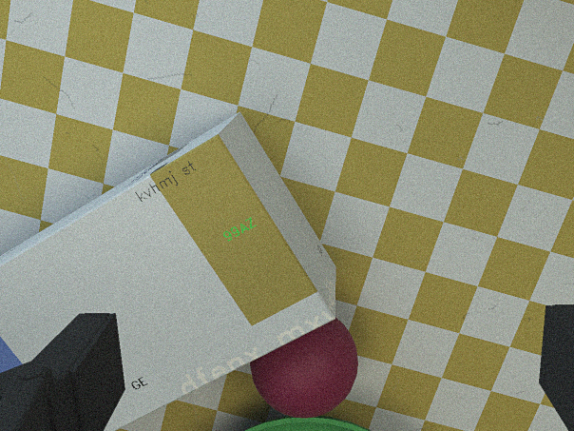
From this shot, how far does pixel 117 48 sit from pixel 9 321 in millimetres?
134

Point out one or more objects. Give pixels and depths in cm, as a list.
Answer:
- box (155, 262): 26.7 cm
- ball (308, 372): 28.7 cm

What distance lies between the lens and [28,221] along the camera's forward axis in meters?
0.331

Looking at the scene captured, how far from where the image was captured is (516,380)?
338mm

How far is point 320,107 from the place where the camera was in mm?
301

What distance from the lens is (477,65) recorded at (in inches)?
11.39

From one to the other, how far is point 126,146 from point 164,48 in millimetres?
52

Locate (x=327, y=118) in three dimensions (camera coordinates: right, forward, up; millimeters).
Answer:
(20, 303, 47)

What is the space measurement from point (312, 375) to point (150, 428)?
0.130 meters

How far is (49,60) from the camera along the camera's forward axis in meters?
0.305

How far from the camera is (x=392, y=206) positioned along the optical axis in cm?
31.4

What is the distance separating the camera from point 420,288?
326mm

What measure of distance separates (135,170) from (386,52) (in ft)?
0.447

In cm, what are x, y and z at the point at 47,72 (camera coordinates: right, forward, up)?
(-11.5, 30.7, 6.9)

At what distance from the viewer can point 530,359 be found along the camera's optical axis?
0.334 meters
